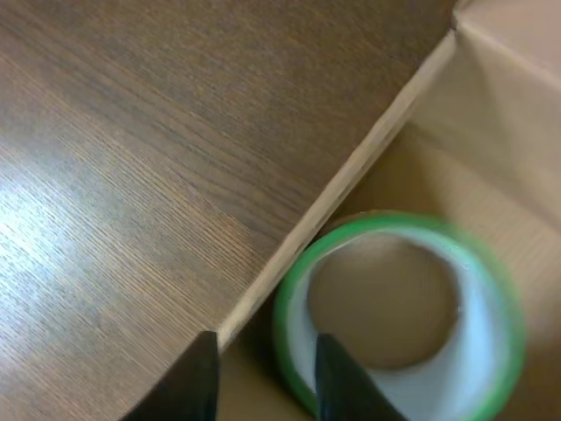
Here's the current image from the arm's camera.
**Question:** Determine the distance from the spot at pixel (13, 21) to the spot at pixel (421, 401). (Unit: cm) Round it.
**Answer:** ~32 centimetres.

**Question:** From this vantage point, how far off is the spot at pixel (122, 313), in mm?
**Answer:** ~229 millimetres.

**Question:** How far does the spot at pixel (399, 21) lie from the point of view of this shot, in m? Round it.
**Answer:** ~0.20 metres.

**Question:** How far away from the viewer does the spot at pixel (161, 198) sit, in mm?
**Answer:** ~223 millimetres.

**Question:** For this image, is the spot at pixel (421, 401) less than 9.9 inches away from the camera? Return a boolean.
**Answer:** True

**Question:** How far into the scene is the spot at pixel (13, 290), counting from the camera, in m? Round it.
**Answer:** ~0.24 metres.

